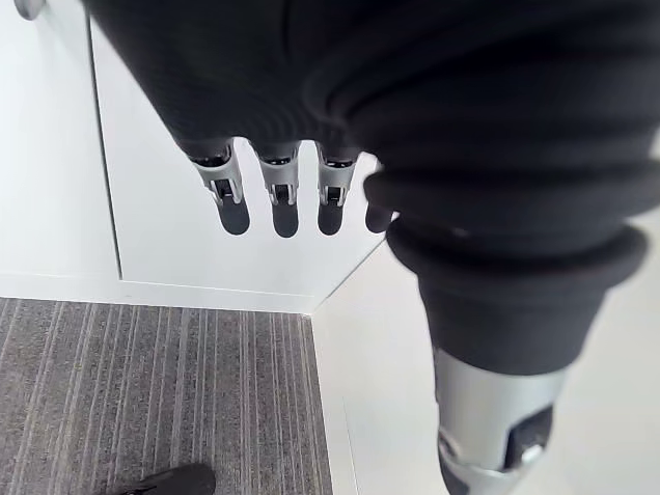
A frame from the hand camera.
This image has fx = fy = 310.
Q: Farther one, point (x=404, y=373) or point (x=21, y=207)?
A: point (x=404, y=373)
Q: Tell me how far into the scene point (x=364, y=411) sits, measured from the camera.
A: 21.0 inches
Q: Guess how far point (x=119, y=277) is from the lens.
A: 20.6 inches
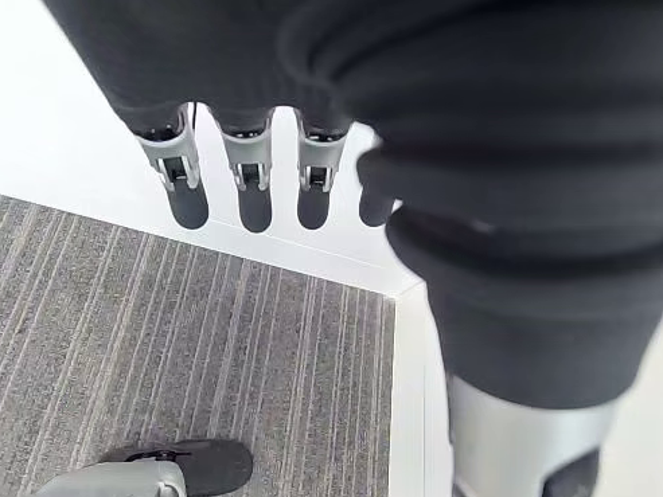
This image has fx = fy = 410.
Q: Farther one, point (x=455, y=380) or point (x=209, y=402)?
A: point (x=209, y=402)
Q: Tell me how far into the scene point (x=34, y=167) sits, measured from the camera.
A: 20.7 inches
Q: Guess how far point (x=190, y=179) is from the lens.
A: 6.1 inches
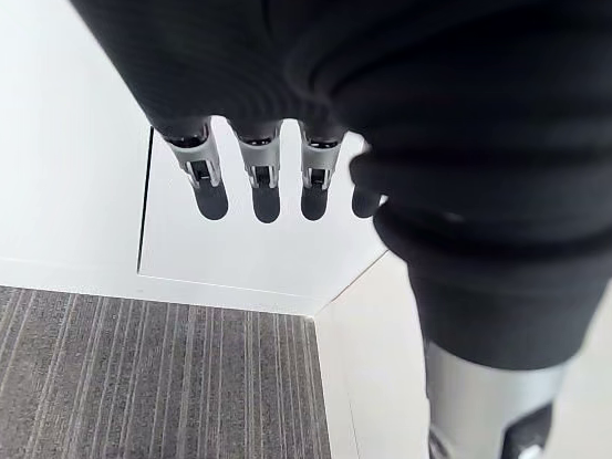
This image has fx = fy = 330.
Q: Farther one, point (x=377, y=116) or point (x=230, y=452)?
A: point (x=230, y=452)
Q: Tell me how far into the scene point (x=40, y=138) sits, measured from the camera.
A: 12.7 inches
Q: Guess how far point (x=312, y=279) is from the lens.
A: 25.3 inches
